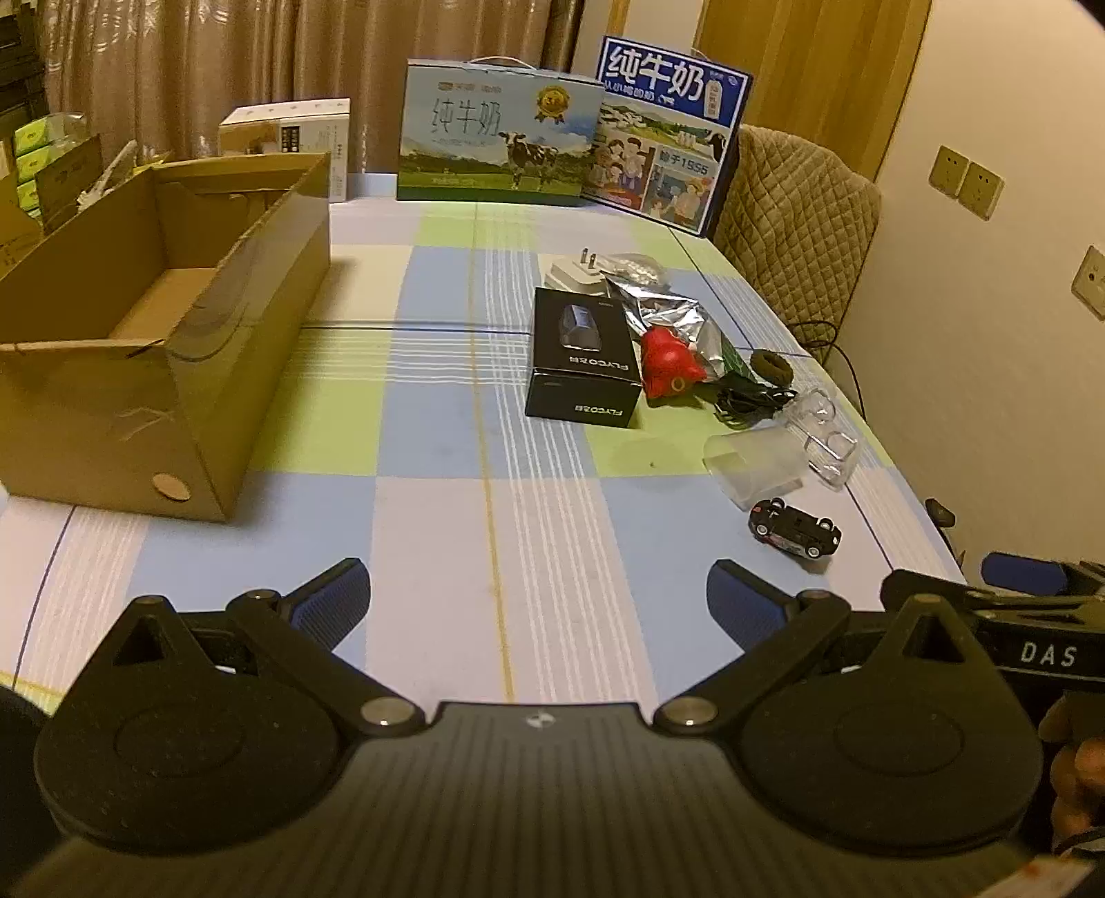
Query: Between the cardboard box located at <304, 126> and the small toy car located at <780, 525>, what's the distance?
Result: 68.2 cm
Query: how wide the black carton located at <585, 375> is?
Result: 8.0 cm
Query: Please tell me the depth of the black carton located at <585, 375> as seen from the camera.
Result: 35.6 cm
